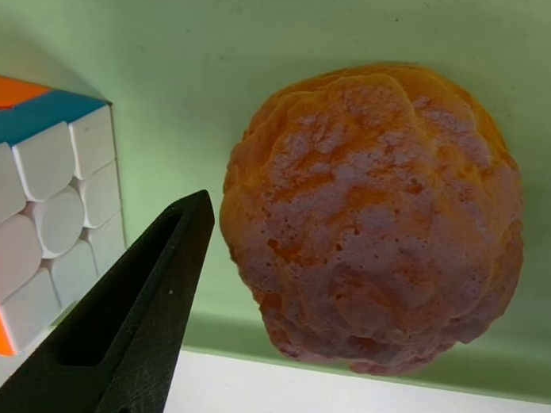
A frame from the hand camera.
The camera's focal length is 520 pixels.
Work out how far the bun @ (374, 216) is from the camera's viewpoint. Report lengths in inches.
3.5in.
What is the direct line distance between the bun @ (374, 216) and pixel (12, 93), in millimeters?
119mm.
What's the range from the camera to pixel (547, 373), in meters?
0.154m.
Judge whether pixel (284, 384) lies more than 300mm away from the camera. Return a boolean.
False
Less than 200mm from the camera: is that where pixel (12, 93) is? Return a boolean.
True
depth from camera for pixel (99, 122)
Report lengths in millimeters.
160mm.
